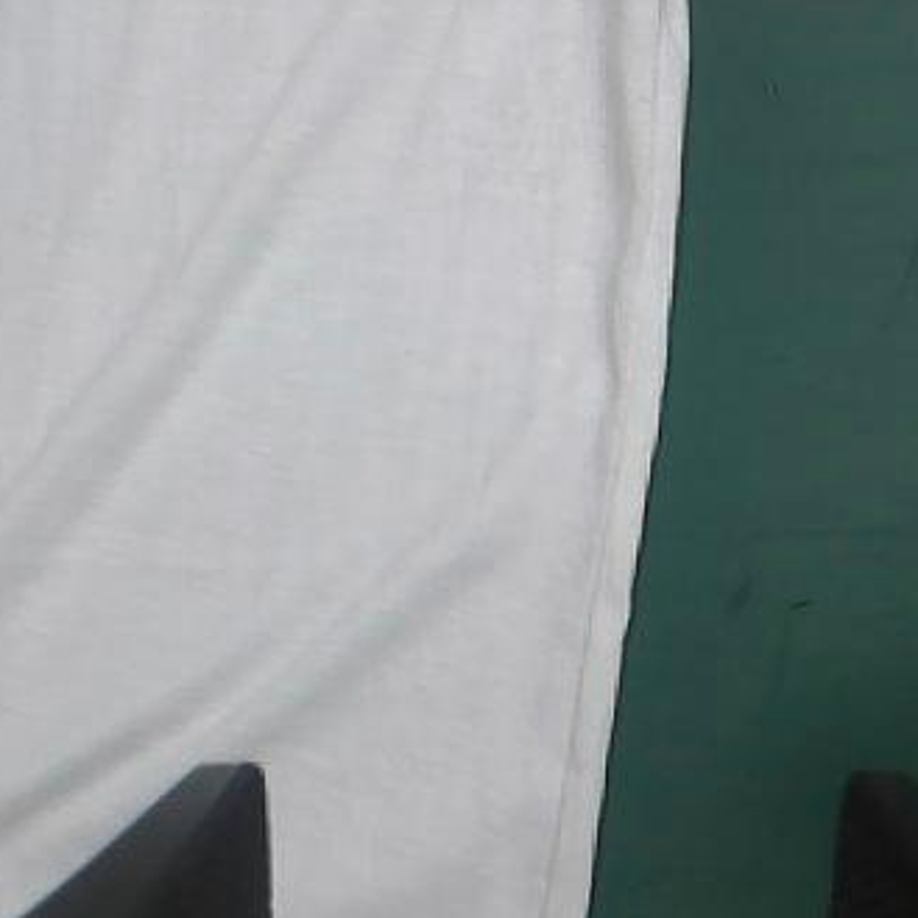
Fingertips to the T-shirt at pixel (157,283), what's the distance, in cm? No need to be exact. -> 27 centimeters
